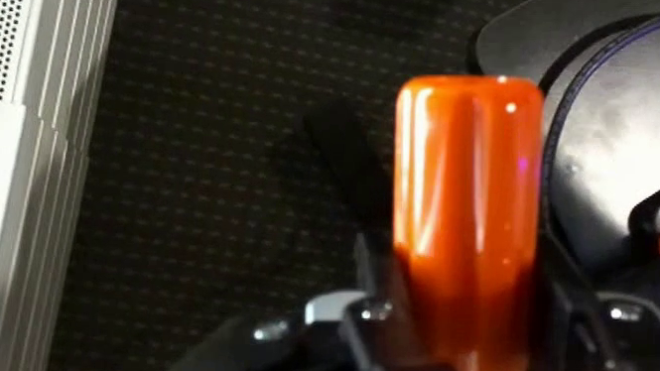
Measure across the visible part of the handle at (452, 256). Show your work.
Physical size ~ 2.8 cm
Edges: (396, 255), (535, 258)
Size in the image = sqrt((535 - 396)**2 + (258 - 255)**2) = 139 px
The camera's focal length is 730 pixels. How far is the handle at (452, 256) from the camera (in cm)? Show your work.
Distance from the camera = focal length * physical size / size in the image = 730 * 2.8 / 139 = 14.7 cm
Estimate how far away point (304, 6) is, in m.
1.15
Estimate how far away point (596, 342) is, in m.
0.12
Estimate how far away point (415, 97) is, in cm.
14.7
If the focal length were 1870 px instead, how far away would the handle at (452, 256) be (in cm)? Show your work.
Distance from the camera = focal length * physical size / size in the image = 1870 * 2.8 / 139 = 37.7 cm
